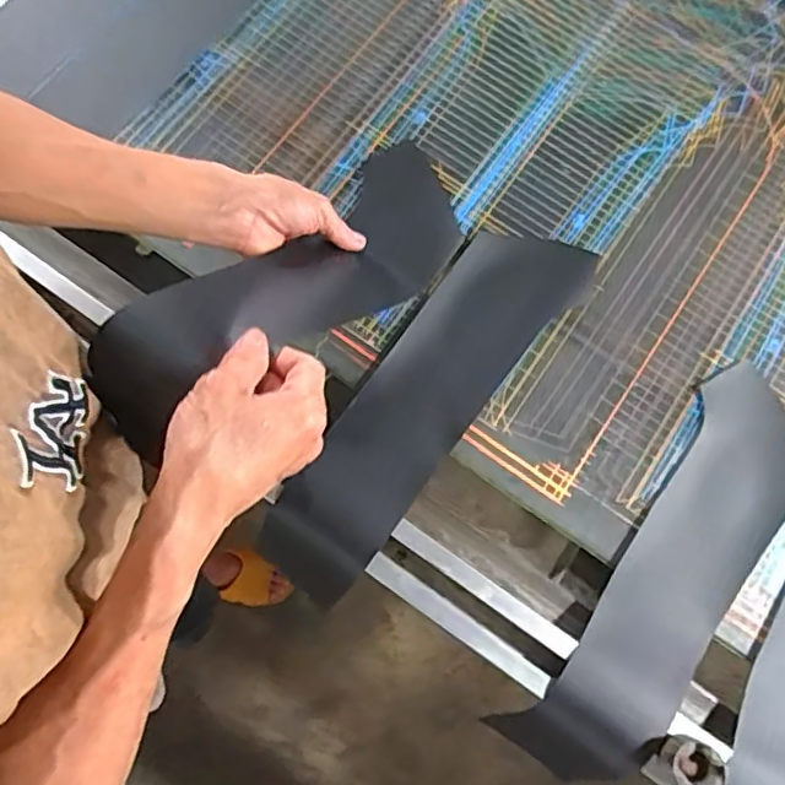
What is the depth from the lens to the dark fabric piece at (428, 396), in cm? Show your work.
Opposite edges: (551, 241), (283, 573)
Real size across the view ~ 37.5 cm
Apparent size = sqrt((551 - 283)**2 + (573 - 241)**2) = 427 px
Focal length ~ 690 px
Distance from the camera = focal length * real size / apparent size = 690 * 37.5 / 427 = 60.6 cm
